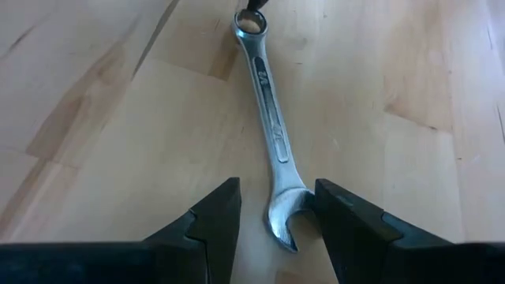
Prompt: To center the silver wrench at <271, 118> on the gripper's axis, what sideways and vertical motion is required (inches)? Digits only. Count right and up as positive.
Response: -0.1, 1.2

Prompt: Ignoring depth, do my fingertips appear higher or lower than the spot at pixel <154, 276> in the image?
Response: higher

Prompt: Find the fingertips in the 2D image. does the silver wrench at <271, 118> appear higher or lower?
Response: higher

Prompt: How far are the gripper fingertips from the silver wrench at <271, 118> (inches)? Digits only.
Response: 1.2

